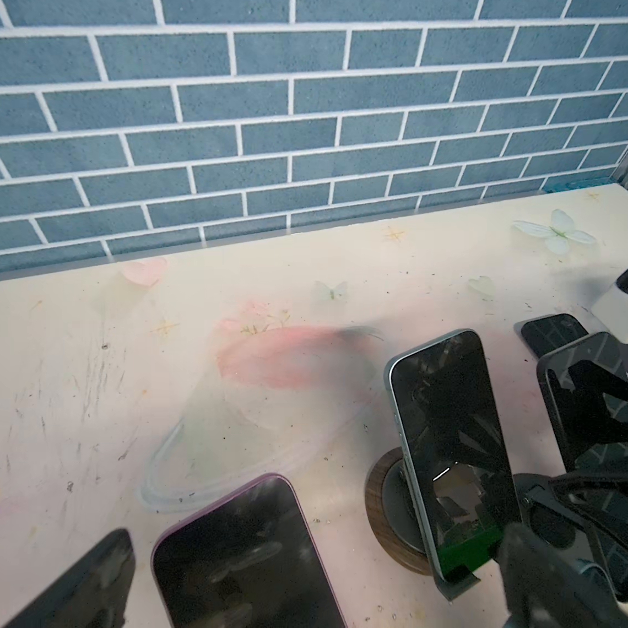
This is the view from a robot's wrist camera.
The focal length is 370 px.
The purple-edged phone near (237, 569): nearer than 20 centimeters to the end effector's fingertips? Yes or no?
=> Yes
